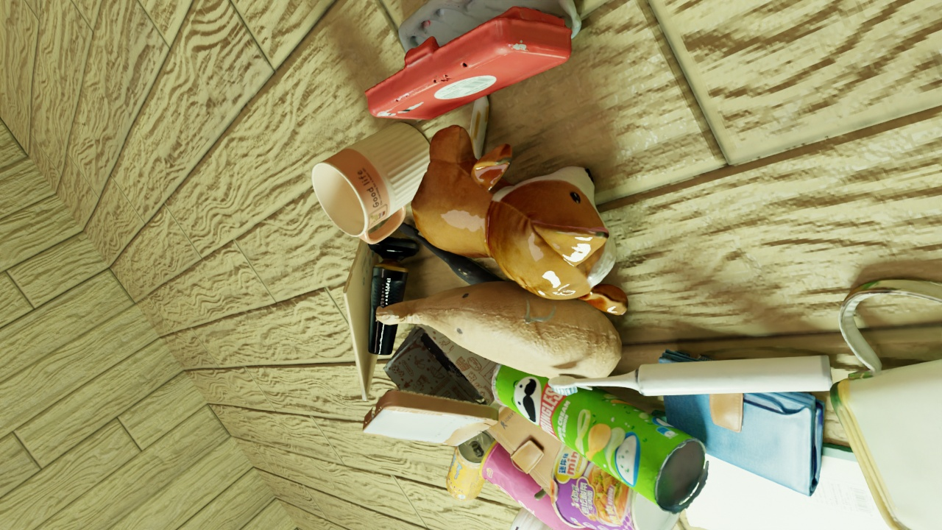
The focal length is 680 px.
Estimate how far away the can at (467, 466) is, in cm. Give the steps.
Opposite edges: (481, 432), (461, 500)
Actual size ≈ 10.5 cm
Size in the image = √((481 - 461)² + (500 - 432)²) = 71 px
Depth = focal length × actual size / size in the image = 680 × 10.5 / 71 = 100.6 cm
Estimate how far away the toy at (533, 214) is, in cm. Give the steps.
Opposite edges: (413, 197), (613, 264)
Actual size ≈ 18.0 cm
Size in the image = √((613 - 413)² + (264 - 197)²) = 211 px
Depth = focal length × actual size / size in the image = 680 × 18.0 / 211 = 58.0 cm
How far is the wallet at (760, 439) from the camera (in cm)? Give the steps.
Opposite edges: (666, 420), (823, 420)
Actual size ≈ 13.4 cm
Size in the image = 823 - 666 = 157 px
Depth = focal length × actual size / size in the image = 680 × 13.4 / 157 = 58.0 cm
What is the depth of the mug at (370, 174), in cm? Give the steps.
Opposite edges: (321, 206), (429, 145)
Actual size ≈ 13.1 cm
Size in the image = √((429 - 321)² + (206 - 145)²) = 124 px
Depth = focal length × actual size / size in the image = 680 × 13.1 / 124 = 71.8 cm
